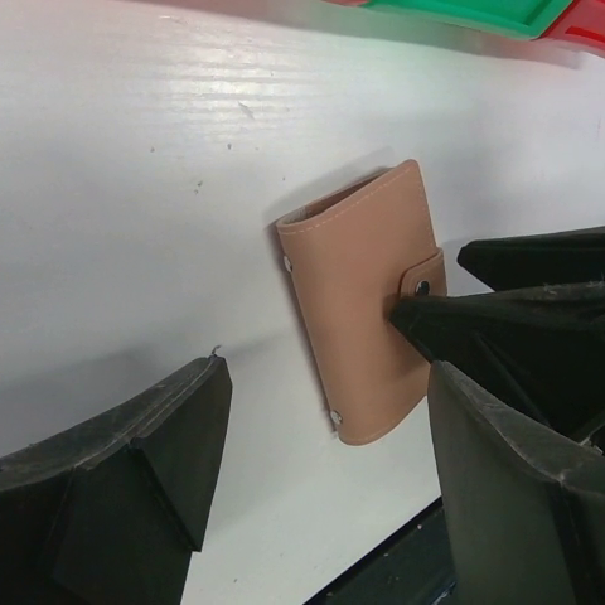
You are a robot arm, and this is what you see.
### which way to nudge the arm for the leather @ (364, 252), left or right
right

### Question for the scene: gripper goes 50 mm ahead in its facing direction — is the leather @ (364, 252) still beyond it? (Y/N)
Y

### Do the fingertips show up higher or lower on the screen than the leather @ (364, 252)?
lower

